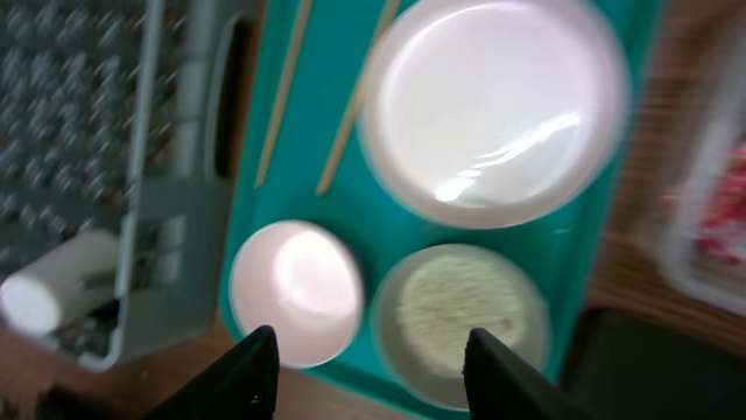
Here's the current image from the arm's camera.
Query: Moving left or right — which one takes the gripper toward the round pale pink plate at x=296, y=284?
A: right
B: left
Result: B: left
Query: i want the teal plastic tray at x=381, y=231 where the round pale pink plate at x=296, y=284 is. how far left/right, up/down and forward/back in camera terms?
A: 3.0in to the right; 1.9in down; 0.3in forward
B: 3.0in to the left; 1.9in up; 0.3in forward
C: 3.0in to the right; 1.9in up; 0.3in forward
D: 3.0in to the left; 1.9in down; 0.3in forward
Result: D: 3.0in to the left; 1.9in down; 0.3in forward
